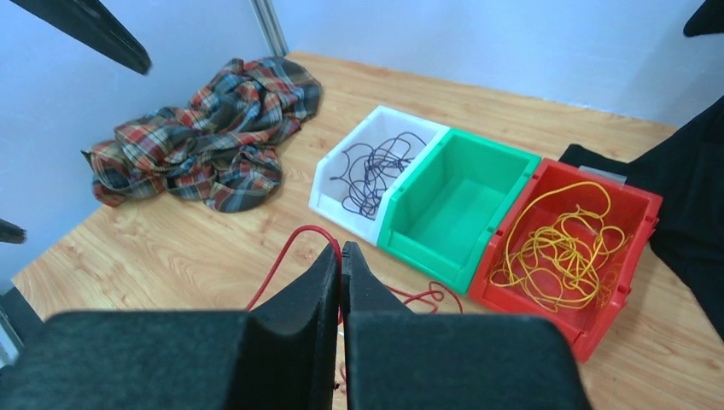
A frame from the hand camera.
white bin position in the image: column 329, row 174
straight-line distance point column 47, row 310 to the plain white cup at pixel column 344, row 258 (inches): no plain white cup in view
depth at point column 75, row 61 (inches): 23.1
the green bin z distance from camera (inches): 20.2
